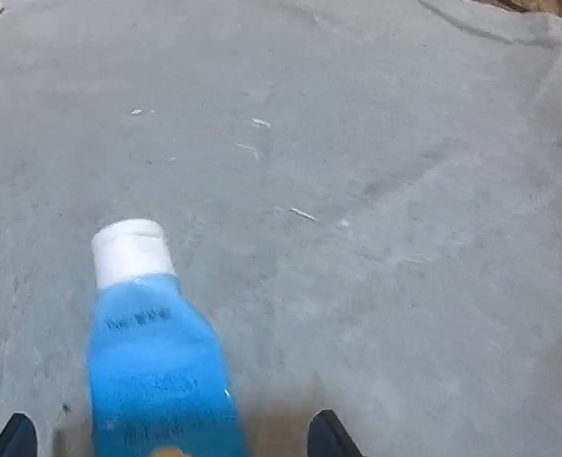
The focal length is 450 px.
the camera and the point at <463, 81> less than 0.1m apart?
1) No
2) Yes
1

The white cap seen at <133, 255>: more than 0.09m from the lens or not?
1) No
2) Yes
2

Looking at this photo, would you say the point at <400, 190> is nearer to the camera than the point at <374, 283>?
1) No
2) Yes
1

Distance to the point at <312, 165> exceeds distance to the point at <53, 313> by how much?
1) 0.02m
2) 0.07m
3) 0.12m
4) 0.04m
4

closer one? the point at <109, 257> / the point at <489, 184>
1) the point at <489, 184>
2) the point at <109, 257>
2

How far do you reckon the point at <489, 184> is from the white cap seen at <133, 255>?
1) 0.33m
2) 0.73m
3) 0.15m
4) 0.07m
3

how far apart the point at <400, 190> and the point at <463, 81>
1) 0.10m
2) 0.21m
3) 0.44m
1

Please determine how far apart the point at <312, 165> and the point at <374, 283> are.
1) 0.06m
2) 0.04m
1

